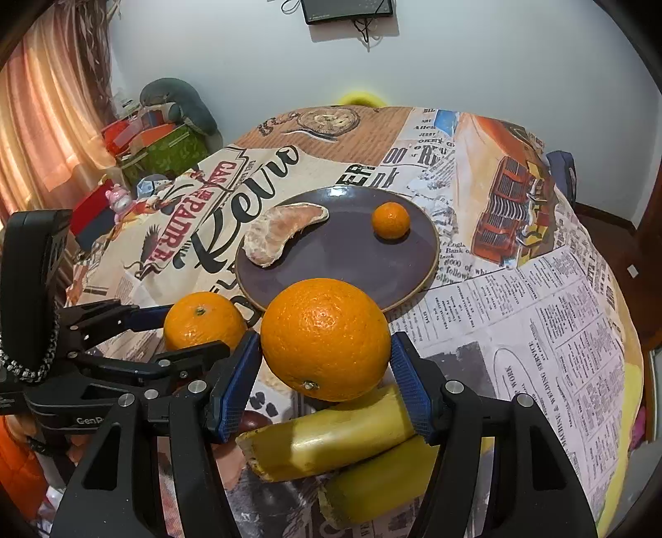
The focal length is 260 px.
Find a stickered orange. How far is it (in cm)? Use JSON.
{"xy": [325, 337], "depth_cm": 9.9}
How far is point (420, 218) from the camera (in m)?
0.241
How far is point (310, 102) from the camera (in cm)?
110.7
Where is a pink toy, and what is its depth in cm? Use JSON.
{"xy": [120, 202], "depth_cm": 68.8}
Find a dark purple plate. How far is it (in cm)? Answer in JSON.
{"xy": [341, 247], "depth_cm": 25.0}
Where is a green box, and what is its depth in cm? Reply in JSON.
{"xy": [173, 154], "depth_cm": 116.4}
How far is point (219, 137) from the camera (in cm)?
135.8
